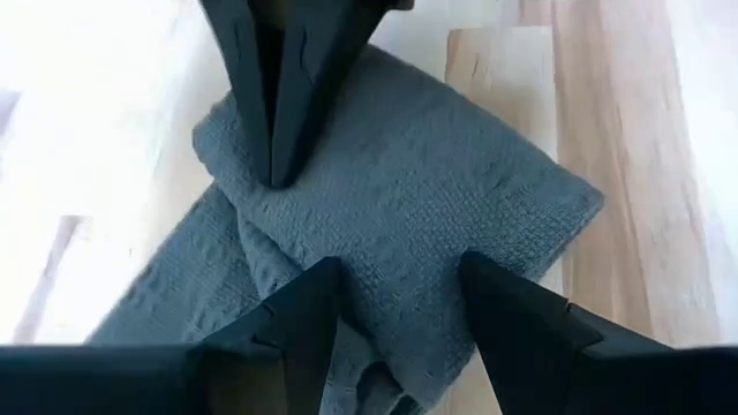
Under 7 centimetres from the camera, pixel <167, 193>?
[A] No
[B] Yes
A
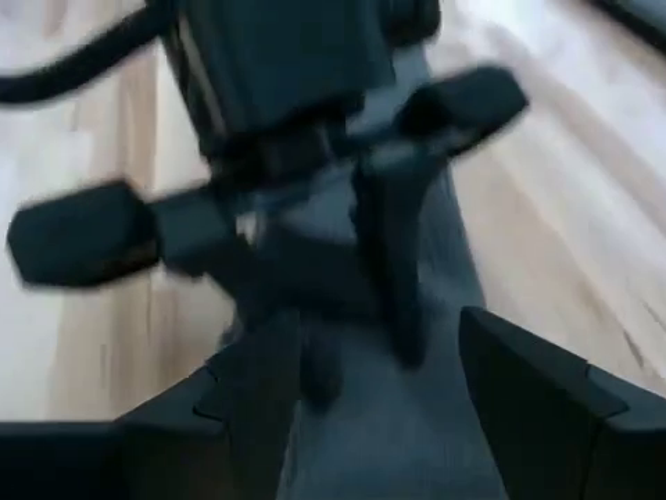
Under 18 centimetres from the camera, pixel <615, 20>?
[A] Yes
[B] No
B
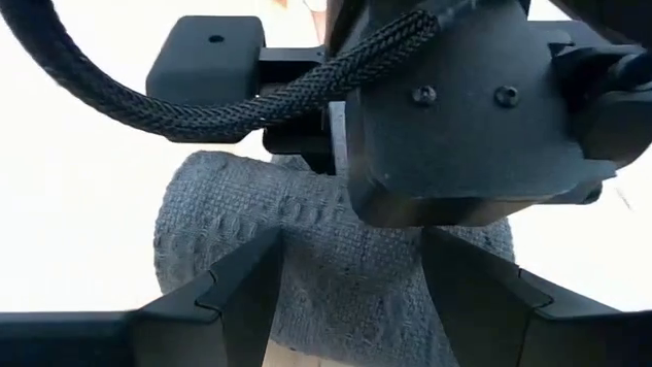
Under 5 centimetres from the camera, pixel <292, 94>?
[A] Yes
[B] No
B
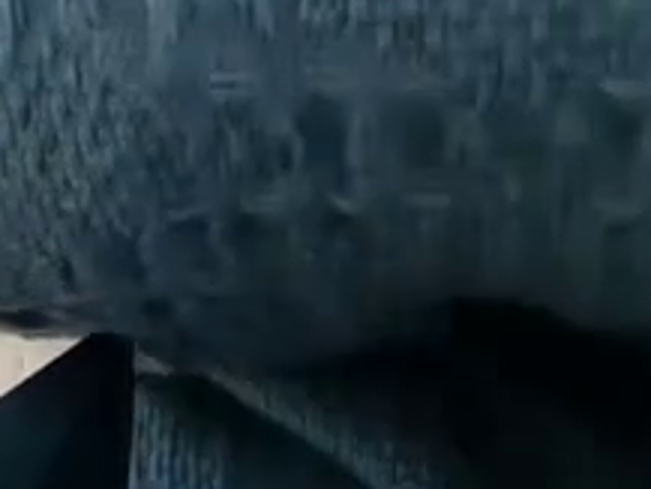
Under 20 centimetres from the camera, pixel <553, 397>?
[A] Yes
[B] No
A
